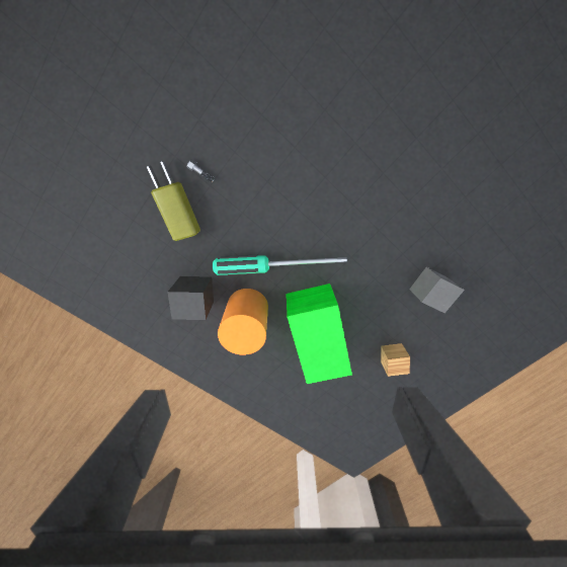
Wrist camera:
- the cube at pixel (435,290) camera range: 27.1 cm.
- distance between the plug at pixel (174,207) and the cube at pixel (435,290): 25.4 cm.
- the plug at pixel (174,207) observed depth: 24.5 cm.
